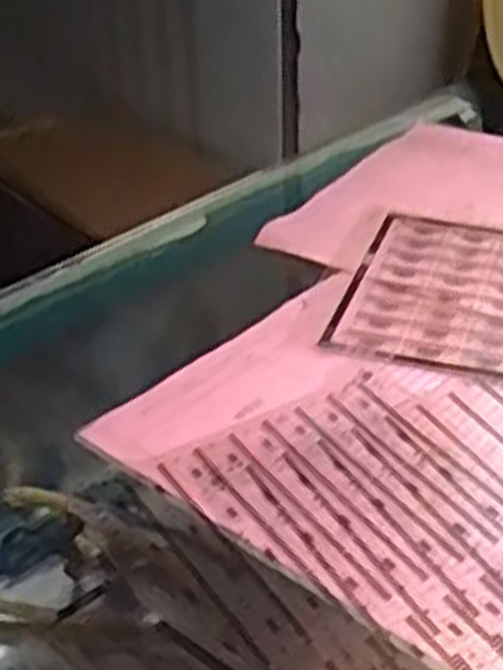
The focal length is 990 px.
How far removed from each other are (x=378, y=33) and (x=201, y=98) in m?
0.358

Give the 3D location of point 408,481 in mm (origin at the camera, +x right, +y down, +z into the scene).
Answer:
(65, 61, 408)

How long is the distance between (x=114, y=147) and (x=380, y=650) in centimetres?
99.5

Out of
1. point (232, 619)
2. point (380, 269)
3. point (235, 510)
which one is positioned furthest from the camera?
point (380, 269)

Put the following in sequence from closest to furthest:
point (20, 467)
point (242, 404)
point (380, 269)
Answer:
point (242, 404) < point (380, 269) < point (20, 467)

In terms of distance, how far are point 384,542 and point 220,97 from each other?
947mm

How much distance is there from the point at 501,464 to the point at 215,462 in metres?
0.122

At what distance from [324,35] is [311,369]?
577 millimetres

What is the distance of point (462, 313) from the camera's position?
515 millimetres

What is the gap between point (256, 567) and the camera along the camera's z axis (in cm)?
37.0

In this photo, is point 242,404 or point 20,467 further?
point 20,467

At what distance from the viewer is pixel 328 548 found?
0.375 m

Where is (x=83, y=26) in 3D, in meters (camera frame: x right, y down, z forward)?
(-0.189, -0.343, 1.187)

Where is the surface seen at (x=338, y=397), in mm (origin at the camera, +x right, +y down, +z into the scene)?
(40, 29, 455)

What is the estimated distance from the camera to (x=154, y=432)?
43.5 cm

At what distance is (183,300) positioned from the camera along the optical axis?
2.195ft

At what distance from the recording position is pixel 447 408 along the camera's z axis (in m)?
0.448

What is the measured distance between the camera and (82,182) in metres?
1.238

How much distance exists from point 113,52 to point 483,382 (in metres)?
0.840

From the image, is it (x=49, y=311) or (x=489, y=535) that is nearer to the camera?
(x=489, y=535)

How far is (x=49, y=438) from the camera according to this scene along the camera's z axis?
26.11 inches

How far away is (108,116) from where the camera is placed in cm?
123.8
